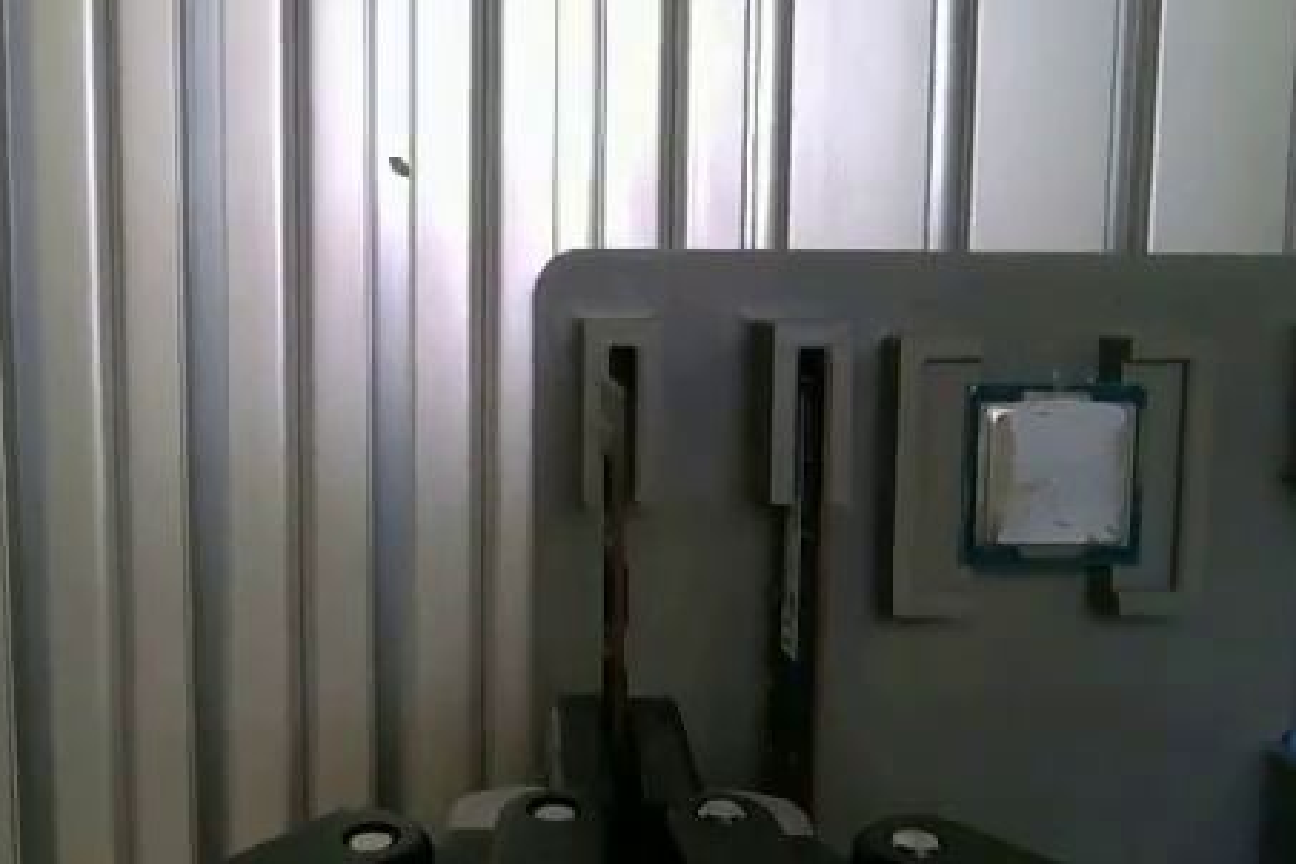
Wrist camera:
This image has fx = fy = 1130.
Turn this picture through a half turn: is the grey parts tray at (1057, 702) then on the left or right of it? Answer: Left
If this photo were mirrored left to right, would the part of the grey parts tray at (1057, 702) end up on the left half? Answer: Yes
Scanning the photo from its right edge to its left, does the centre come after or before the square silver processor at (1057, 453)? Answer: After
